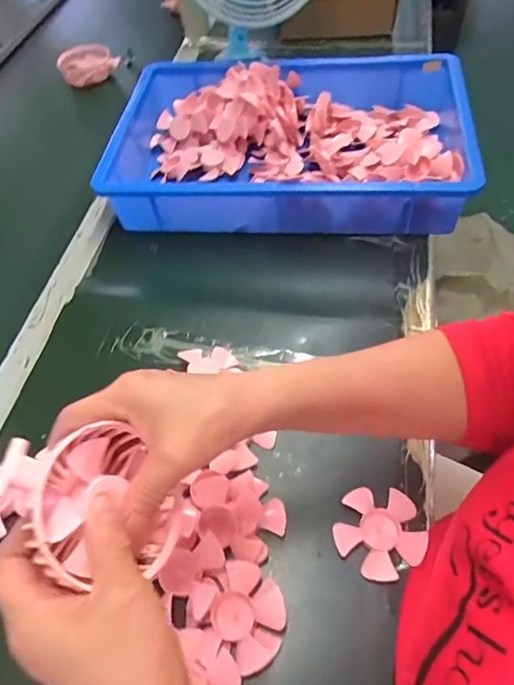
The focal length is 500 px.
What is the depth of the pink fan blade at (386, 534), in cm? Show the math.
Endpoints: (332, 534), (428, 534)
Physical size: about 7.9 cm
Apparent size = 428 - 332 = 96 px
Depth = focal length * physical size / apparent size = 500 * 7.9 / 96 = 41.1 cm
